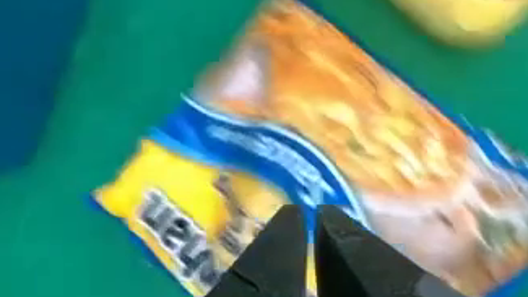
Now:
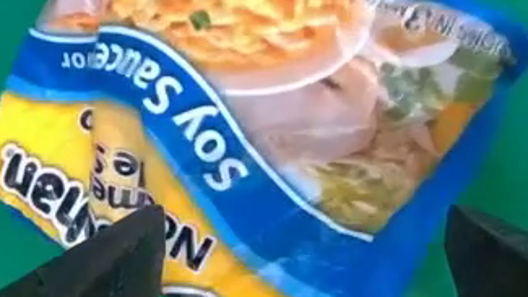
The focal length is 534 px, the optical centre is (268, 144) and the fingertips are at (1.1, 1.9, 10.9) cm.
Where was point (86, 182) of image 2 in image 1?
[211, 233]
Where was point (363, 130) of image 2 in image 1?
[459, 255]
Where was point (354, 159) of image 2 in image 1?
[446, 274]
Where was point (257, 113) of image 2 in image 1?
[385, 225]
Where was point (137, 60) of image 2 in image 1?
[300, 162]
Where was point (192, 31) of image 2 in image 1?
[348, 152]
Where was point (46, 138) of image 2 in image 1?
[183, 189]
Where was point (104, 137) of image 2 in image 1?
[250, 206]
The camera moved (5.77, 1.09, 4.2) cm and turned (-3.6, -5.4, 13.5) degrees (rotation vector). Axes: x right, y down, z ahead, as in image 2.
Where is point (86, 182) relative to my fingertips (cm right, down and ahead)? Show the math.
Same point in image 1: (211, 233)
Lens distortion: small
Without the rotation = (211, 233) rotated by (3.6, 5.4, -13.5) degrees = (279, 204)
Shift in x = 279 - 86 = 193 px
Pixels from centre = 279 - 268 = 11 px
Depth = (focal length * move right - pixels from centre * move ahead) / shift = (534 * 5.77 - 11 * 4.2) / 193 = (3081.18 - 46.2) / 193 = 3034.98 / 193 = 15.7 cm
Right of the camera = (x - centre x) * depth / focal length = (86 - 268) * 15.7 / 534 = -5.4 cm
Down from the camera = (y - centre y) * depth / focal length = (182 - 144) * 15.7 / 534 = 1.1 cm
Offset = (right, down, depth) - fingertips = (-5.4, 1.1, 15.7) - (1.1, 1.9, 10.9) = (-6.5, -0.8, 4.8) cm
Between the fingers? no
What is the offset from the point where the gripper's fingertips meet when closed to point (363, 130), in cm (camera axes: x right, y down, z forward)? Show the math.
Same point in image 1: (459, 255)
Lens distortion: small
Without the rotation = (459, 255) rotated by (3.6, 5.4, -13.5) degrees = (533, 170)
Shift in x = 533 - 363 = 170 px
Pixels from centre = 533 - 268 = 265 px
Depth = (focal length * move right - pixels from centre * move ahead) / shift = (534 * 5.77 - 265 * 4.2) / 170 = (3081.18 - 1113) / 170 = 1968.18 / 170 = 11.6 cm
Right of the camera = (x - centre x) * depth / focal length = (363 - 268) * 11.6 / 534 = 2.1 cm
Down from the camera = (y - centre y) * depth / focal length = (130 - 144) * 11.6 / 534 = -0.3 cm
Offset = (right, down, depth) - fingertips = (2.1, -0.3, 11.6) - (1.1, 1.9, 10.9) = (1.0, -2.2, 0.7) cm
Between the fingers? maybe
